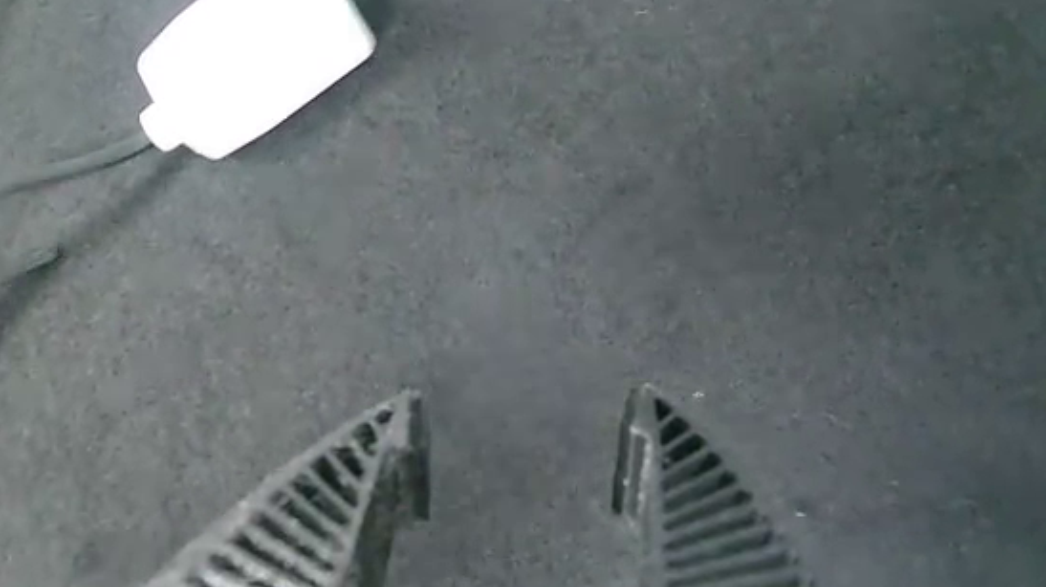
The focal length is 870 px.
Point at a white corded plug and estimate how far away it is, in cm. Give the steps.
Pixel: (278, 31)
Edges: (174, 19), (371, 34)
Span in the image = √((371 − 174)² + (34 − 19)²) = 198 px
Real span ≈ 4.7 cm
Depth = focal length × real span ÷ span in the image = 870 × 4.7 ÷ 198 = 20.7 cm
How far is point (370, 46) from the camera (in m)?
0.210
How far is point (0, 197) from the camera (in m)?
0.236
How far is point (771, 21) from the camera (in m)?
0.184
